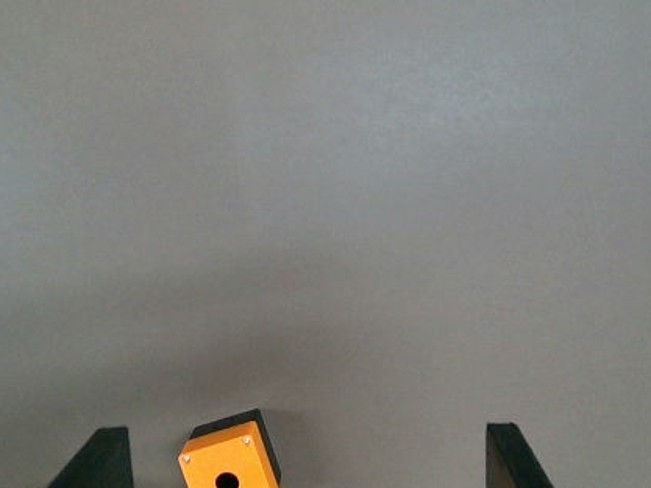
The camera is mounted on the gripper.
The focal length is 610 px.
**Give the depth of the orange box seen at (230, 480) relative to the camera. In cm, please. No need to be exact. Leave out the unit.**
58

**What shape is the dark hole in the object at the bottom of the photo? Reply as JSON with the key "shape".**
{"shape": "round"}

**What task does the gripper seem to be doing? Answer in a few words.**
Possibly approaching an object to grasp it

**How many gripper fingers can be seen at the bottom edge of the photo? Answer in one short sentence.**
There are two gripper fingers in view.

